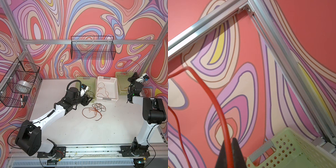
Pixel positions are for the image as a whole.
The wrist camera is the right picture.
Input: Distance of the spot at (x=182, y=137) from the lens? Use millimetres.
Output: 308 millimetres.
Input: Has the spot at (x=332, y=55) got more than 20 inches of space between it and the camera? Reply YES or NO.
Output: NO.
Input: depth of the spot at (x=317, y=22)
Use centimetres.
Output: 23.3 centimetres.
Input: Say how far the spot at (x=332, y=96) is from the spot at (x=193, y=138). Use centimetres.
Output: 38.6 centimetres.
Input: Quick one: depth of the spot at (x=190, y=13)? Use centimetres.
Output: 28.7 centimetres.
